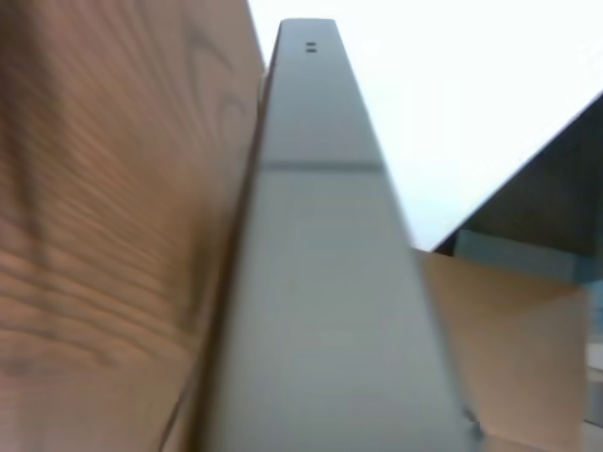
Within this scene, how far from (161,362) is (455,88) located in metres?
0.424

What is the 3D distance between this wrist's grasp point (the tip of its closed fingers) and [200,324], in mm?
427

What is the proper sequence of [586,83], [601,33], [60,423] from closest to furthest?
1. [60,423]
2. [601,33]
3. [586,83]

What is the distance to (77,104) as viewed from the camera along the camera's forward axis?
0.704 ft

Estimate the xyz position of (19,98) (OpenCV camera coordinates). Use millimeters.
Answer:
(-125, -57, 180)

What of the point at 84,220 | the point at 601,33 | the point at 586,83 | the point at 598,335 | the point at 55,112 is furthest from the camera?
the point at 598,335

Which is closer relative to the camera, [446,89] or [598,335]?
[446,89]

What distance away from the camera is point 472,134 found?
52.8 cm

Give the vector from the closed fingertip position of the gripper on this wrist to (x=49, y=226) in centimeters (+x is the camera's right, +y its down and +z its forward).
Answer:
(-13.4, -3.4, 12.1)

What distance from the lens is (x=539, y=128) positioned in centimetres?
48.0

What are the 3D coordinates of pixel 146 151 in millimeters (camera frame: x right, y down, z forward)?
(-110, -53, 290)

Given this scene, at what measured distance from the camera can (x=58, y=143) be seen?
0.209 metres

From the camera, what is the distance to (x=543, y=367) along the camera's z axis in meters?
1.011

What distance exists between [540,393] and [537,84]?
883 mm

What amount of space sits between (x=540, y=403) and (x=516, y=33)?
966mm

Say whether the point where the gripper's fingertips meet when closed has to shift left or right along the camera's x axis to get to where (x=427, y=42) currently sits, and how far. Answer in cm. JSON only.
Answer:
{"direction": "right", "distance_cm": 12.2}

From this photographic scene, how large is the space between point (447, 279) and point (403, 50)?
817 millimetres

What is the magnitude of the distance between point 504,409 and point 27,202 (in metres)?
1.126

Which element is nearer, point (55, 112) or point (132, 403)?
point (55, 112)

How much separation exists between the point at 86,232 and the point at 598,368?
4.081 meters

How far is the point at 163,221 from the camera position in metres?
0.341

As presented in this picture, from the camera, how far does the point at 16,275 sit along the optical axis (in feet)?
0.665

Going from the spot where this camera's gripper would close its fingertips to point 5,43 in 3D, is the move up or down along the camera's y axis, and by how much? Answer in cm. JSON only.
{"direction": "up", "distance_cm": 11.0}

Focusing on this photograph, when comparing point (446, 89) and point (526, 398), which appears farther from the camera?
point (526, 398)

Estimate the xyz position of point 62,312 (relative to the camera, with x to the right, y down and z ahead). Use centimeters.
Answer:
(-14.3, 5.1, 24.2)

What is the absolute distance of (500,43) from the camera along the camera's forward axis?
370 millimetres

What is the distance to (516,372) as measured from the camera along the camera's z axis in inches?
40.05
